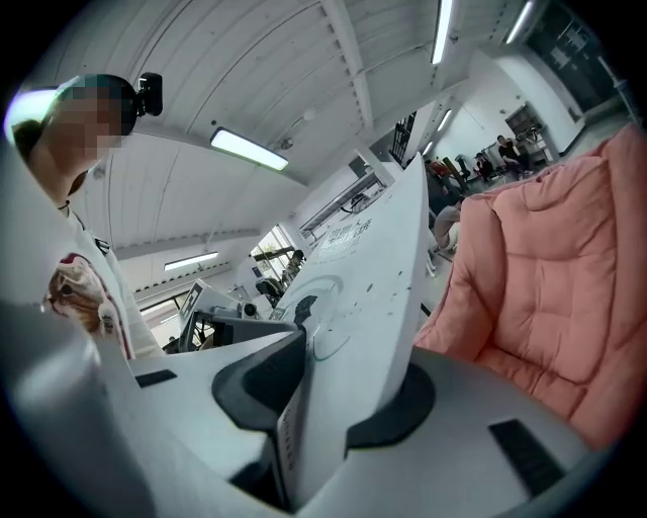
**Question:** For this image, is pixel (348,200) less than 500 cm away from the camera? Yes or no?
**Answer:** yes

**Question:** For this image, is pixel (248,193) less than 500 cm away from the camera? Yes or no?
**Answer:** yes

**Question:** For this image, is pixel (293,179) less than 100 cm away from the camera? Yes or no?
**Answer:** no

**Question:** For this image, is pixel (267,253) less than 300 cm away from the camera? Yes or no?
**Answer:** no

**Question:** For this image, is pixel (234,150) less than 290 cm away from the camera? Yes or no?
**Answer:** yes

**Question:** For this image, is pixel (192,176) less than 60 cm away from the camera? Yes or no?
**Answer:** no

